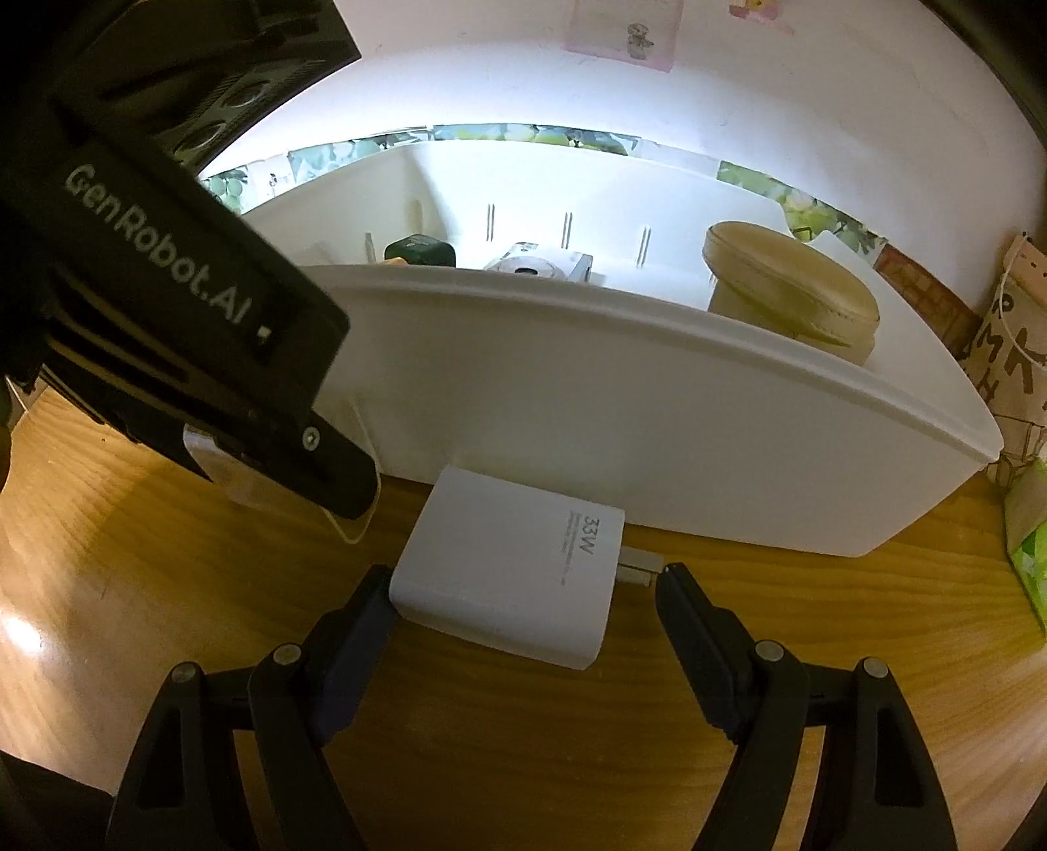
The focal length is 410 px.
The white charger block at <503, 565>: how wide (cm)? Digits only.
5.4
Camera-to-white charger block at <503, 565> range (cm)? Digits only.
9.9
